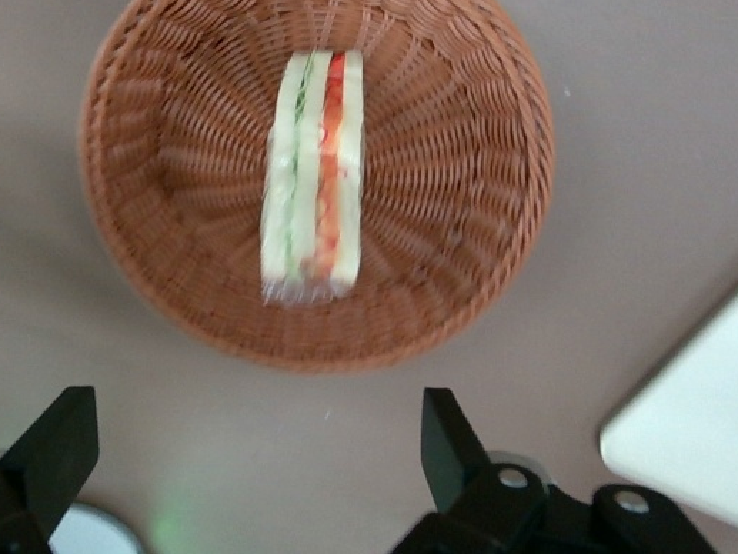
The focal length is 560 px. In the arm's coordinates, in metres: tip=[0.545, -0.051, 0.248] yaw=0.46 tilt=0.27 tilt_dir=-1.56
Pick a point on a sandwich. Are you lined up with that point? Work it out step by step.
Sandwich: pixel (314, 176)
Going straight down, the gripper lands at: (311, 214)
Gap right in the image ≈ 0.001 m
Gap up in the image ≈ 0.016 m
Image right, in the arm's axes = (cos(yaw), sin(yaw)) = (cos(0.46), sin(0.46)) = (0.896, 0.444)
Image up, in the arm's axes = (-sin(yaw), cos(yaw)) = (-0.444, 0.896)
Move = gap right * image right + gap up * image up = 0.001 * (0.896, 0.444) + 0.016 * (-0.444, 0.896) = (-0.006, 0.015) m
Goal = tip + move = (0.545, -0.051) + (-0.006, 0.015) = (0.539, -0.036) m
Length of the move = sqrt((-0.006)^2 + 0.015^2) = 0.016 m
Lined up (within 0.02 m)? 0.016 < 0.02, so yes
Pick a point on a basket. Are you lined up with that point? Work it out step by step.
Basket: pixel (137, 233)
Going straight down, the gripper lands at: (311, 214)
Gap right in the image ≈ -0.129 m
Gap up in the image ≈ -0.049 m
Image right, in the arm's axes = (cos(yaw), sin(yaw)) = (cos(0.46), sin(0.46)) = (0.896, 0.444)
Image up, in the arm's axes = (-sin(yaw), cos(yaw)) = (-0.444, 0.896)
Move = gap right * image right + gap up * image up = -0.129 * (0.896, 0.444) + (-0.049) * (-0.444, 0.896) = (-0.094, -0.101) m
Goal = tip + move = (0.545, -0.051) + (-0.094, -0.101) = (0.451, -0.152) m
Length of the move = sqrt((-0.094)^2 + (-0.101)^2) = 0.138 m
Lined up (within 0.02 m)? 0.138 >= 0.02, so no
